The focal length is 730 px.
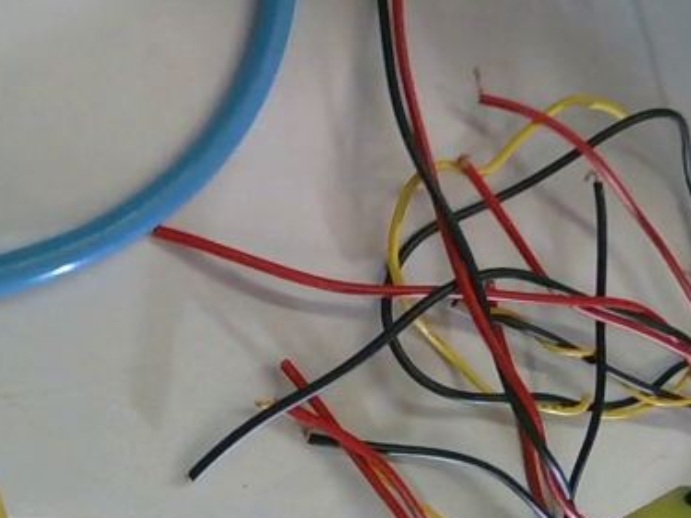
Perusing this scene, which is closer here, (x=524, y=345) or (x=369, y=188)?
(x=369, y=188)

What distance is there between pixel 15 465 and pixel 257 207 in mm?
82

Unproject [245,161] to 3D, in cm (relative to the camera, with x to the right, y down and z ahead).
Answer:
(-2.5, -2.5, 18.4)

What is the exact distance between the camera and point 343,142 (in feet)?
0.650

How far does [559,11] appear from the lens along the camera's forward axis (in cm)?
23.5

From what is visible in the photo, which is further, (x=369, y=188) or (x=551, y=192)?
(x=551, y=192)

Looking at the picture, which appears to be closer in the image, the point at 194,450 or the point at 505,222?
the point at 194,450

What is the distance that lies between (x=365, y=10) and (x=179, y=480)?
0.134m

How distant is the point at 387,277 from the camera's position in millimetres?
211

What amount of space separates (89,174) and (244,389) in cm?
6.9

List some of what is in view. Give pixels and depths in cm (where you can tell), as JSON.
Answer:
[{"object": "light-blue stethoscope tube", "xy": [255, 69], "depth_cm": 17.7}, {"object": "cables", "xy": [546, 290]}]

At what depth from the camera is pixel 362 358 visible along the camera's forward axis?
0.198 meters

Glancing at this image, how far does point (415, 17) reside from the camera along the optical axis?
205 mm

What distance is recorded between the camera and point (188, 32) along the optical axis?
0.171 m

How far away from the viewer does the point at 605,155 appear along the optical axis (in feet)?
0.839

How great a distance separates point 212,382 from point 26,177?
6.8cm

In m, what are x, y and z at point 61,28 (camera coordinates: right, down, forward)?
(-0.062, -0.050, 0.156)

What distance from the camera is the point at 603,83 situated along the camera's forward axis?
0.823ft
